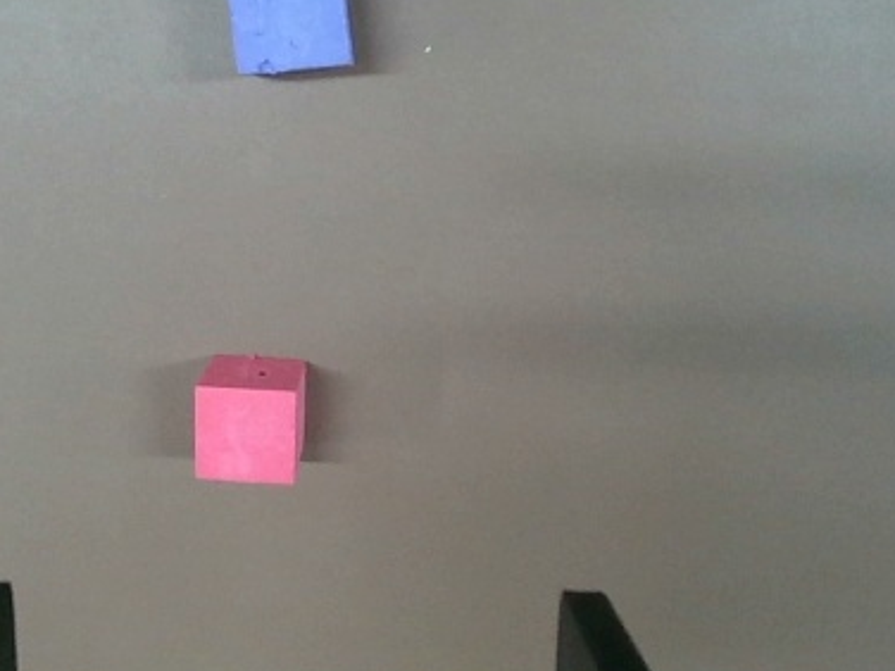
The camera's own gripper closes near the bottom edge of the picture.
pointing line of jaws within 31 mm of the pinkish-red block seen at column 251, row 400
No.
Determine the axial distance between the fingertips and the pinkish-red block seen at column 251, row 400.
Approx. 372 mm.
